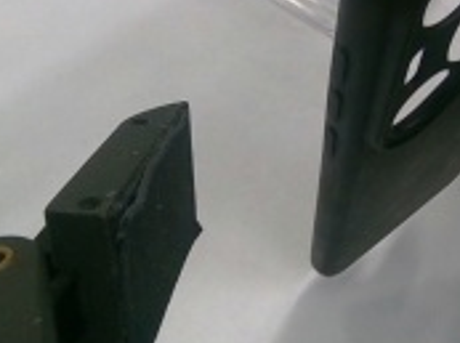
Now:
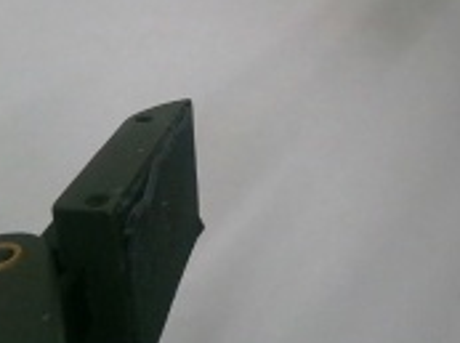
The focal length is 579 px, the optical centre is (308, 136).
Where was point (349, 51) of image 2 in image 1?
[213, 310]
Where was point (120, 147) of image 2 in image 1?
on the gripper
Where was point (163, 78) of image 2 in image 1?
out of view
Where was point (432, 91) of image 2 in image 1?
[302, 342]
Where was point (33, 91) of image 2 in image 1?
out of view
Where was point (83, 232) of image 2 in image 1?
on the gripper
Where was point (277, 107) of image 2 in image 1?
out of view
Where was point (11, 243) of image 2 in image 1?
on the gripper
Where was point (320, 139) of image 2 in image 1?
out of view
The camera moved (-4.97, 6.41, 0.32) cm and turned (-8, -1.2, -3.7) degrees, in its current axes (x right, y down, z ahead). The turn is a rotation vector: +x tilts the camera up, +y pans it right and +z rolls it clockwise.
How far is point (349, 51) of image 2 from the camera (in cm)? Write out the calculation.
Match in image 1: (213, 310)
Lens distortion: small
Corrected for the turn = (213, 310) rotated by (8, 1.2, 3.7) degrees = (220, 219)
Parallax in y = 219 - 51 = 168 px
Pixels from centre = 219 - 136 = 83 px
Depth = (focal length × move down - pixels from centre × move ahead) / parallax = (579 × 6.41 - 83 × 0.32) / 168 = (3711.39 - 26.56) / 168 = 3684.83 / 168 = 21.9 cm
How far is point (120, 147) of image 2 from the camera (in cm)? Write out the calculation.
Match in image 1: it moves with the camera, so can't triangulate
Depth by eye ≈ 8.6 cm
